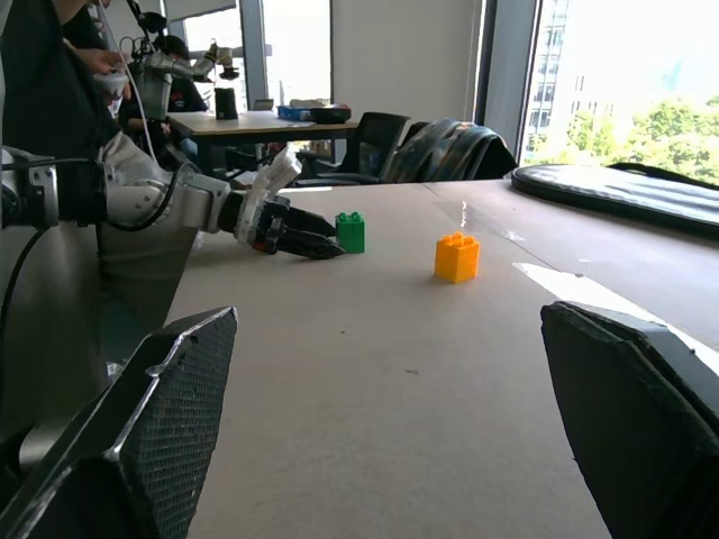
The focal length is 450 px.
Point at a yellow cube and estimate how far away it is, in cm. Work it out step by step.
Position in the image: (457, 249)
Edges: (455, 283), (459, 233)
Span in pixels = √((459 - 455)² + (283 - 233)²) = 50 px
Real span ≈ 4.9 cm
Depth = focal length × real span / span in pixels = 450 × 4.9 / 50 = 44.1 cm
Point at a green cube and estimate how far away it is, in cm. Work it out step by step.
Position in the image: (351, 225)
Edges: (350, 215), (350, 253)
Span in pixels = 253 - 215 = 38 px
Real span ≈ 4.2 cm
Depth = focal length × real span / span in pixels = 450 × 4.2 / 38 = 49.7 cm
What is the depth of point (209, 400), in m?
0.083
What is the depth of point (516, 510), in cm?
20.6
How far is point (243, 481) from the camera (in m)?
0.223
